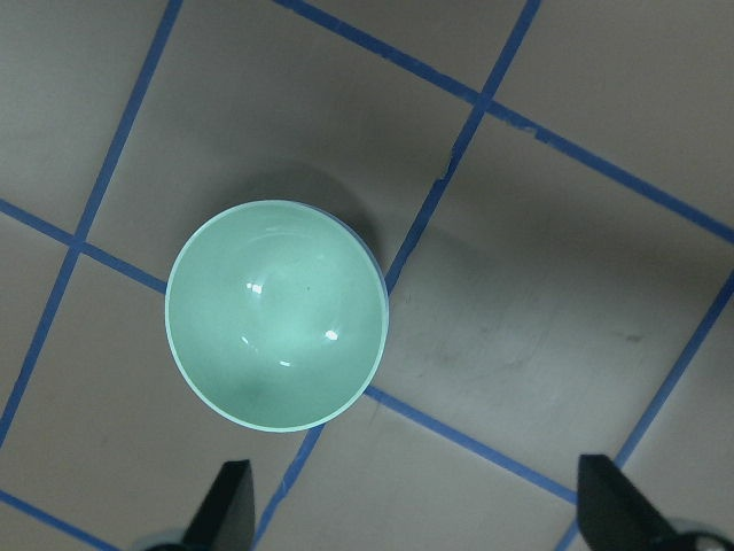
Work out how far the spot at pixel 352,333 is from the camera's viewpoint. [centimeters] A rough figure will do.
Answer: 41cm.
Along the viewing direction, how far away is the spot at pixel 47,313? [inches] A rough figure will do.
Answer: About 17in from the camera.
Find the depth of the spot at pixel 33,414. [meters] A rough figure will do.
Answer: The spot at pixel 33,414 sits about 0.45m away.
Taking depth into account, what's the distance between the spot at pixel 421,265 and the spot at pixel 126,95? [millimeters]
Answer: 264mm or so.
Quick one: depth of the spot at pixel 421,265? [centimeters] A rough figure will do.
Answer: It's about 42cm away.
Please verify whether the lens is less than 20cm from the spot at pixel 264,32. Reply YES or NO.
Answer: NO.
